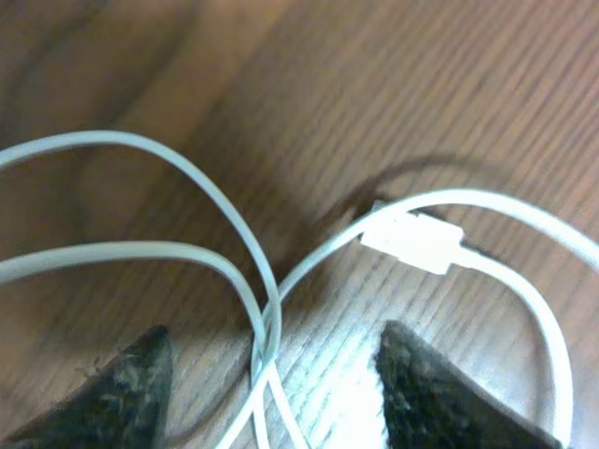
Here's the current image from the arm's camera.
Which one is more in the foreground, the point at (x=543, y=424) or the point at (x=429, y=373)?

The point at (x=429, y=373).

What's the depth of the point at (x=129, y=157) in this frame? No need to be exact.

I'd say 11 centimetres.

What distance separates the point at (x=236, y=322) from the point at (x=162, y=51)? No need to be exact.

Straight line: 8 centimetres.

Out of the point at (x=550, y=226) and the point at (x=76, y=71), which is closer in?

the point at (x=76, y=71)

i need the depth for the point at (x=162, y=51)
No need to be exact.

Maybe 11 centimetres.

